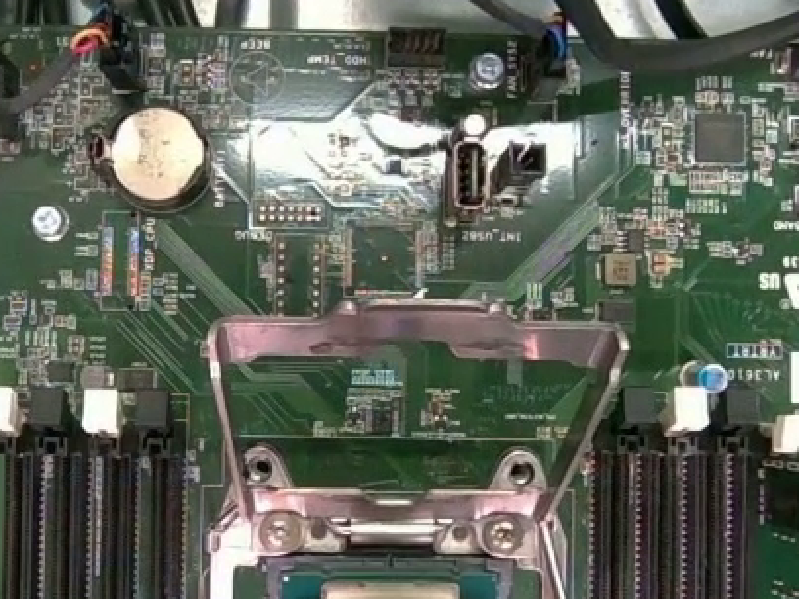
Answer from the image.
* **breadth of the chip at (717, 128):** 0.4 in
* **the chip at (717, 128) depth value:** 6.8 in
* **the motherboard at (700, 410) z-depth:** 6.0 in
